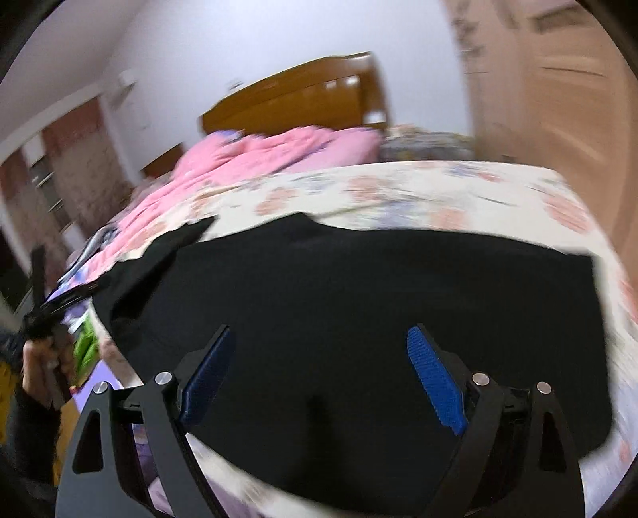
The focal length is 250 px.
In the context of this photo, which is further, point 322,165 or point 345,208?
point 322,165

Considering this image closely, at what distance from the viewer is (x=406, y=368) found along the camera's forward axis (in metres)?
0.157

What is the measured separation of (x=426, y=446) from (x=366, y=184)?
0.413 meters

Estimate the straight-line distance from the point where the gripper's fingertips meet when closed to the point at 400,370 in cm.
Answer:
7.4

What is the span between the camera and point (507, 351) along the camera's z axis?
0.131 metres

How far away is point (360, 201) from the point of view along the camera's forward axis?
1.275 ft

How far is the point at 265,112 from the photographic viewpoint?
5.548 ft

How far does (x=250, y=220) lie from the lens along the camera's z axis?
462 mm

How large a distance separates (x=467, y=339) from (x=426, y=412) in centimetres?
6.2

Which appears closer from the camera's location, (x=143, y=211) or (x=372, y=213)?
(x=372, y=213)

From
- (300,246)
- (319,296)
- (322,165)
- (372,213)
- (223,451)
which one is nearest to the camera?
(223,451)

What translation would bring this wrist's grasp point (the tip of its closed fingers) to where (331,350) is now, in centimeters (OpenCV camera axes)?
(0.8, 3.2, 5.9)

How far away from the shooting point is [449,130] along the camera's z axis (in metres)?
1.395

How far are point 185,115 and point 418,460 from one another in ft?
10.366

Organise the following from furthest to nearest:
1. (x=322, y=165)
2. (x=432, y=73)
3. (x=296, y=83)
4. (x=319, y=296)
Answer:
1. (x=296, y=83)
2. (x=432, y=73)
3. (x=322, y=165)
4. (x=319, y=296)

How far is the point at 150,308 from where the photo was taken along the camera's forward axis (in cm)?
31.0

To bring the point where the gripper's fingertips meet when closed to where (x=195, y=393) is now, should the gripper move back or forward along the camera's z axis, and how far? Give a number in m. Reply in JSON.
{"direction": "back", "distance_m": 0.064}

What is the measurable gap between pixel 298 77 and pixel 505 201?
5.945 ft

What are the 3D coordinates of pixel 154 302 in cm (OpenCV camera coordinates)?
(-26.0, 6.0, 31.8)

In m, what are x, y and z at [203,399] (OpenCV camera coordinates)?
(-0.041, 0.047, 0.069)

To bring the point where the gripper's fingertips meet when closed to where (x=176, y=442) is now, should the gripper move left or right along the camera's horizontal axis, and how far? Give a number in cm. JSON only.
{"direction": "left", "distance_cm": 3.6}

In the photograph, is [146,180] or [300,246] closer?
[300,246]

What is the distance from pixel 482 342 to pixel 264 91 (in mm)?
2156

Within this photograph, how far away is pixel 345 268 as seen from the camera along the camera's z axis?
247 millimetres

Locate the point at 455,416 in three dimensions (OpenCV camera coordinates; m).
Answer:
(0.041, 0.046, 0.056)

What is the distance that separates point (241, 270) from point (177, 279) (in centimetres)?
13.8

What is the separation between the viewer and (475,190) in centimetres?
32.4
